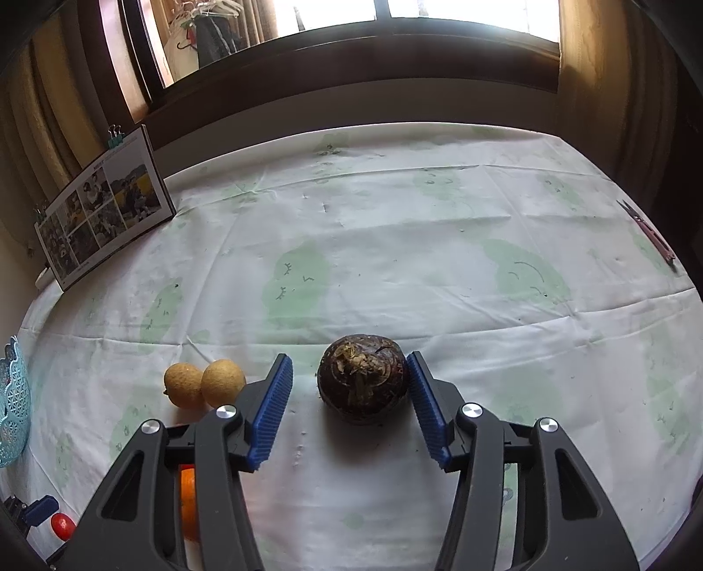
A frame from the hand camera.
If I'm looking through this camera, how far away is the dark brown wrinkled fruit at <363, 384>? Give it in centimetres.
10.0

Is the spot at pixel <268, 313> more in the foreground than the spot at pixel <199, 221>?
yes

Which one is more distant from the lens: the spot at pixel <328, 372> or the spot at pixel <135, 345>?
spot at pixel <135, 345>

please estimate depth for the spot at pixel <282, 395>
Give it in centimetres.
10.4

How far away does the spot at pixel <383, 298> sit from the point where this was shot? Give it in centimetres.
15.6

